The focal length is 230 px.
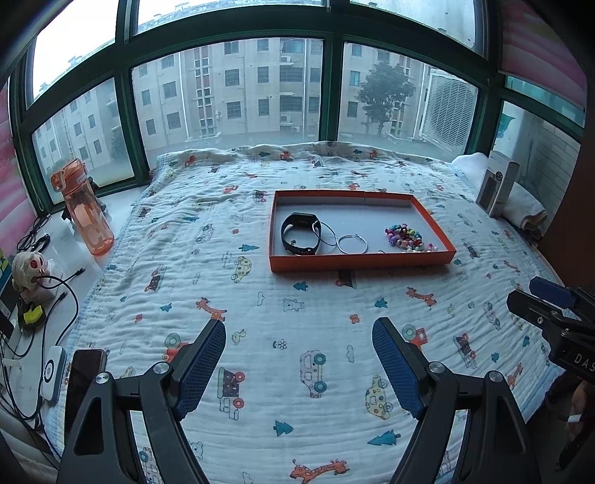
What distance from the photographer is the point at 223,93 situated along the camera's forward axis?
0.50m

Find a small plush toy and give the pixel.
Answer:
(30, 270)

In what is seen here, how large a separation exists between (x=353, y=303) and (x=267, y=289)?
0.12 meters

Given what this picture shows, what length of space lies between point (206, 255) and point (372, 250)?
266 millimetres

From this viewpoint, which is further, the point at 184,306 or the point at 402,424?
the point at 184,306

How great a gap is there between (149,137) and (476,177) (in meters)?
1.07

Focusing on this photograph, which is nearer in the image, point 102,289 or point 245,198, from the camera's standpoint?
point 102,289

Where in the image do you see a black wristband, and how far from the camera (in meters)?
(299,238), 0.373 meters

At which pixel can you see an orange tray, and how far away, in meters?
(363, 261), 0.314 meters

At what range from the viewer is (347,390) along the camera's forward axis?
204mm

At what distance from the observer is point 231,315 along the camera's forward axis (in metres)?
0.27

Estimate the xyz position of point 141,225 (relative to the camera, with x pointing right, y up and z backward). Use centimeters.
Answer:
(-33.3, 7.1, -40.1)

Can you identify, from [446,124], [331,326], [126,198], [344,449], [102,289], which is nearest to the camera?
[344,449]

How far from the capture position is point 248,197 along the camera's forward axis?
468 millimetres

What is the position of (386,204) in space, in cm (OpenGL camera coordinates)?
(18.9, 11.7, -45.6)

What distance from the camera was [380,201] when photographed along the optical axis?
45.3 centimetres

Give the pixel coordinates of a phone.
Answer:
(84, 376)

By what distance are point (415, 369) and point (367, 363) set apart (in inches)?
6.93

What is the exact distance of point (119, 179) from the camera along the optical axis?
595 mm

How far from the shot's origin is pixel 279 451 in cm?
15.5

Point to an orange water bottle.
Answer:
(84, 209)

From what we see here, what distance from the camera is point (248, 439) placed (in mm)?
163

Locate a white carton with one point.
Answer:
[497, 188]
